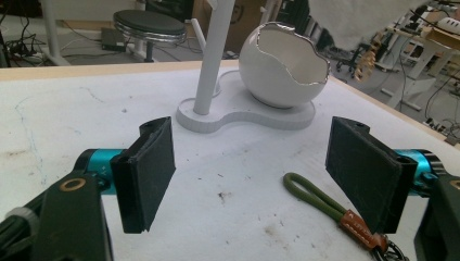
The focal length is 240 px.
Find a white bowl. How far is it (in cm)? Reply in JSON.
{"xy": [284, 70], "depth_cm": 29.7}
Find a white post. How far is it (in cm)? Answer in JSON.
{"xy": [220, 16], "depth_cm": 22.9}
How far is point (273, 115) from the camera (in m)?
0.335
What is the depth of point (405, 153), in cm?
8.0
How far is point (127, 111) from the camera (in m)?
0.279
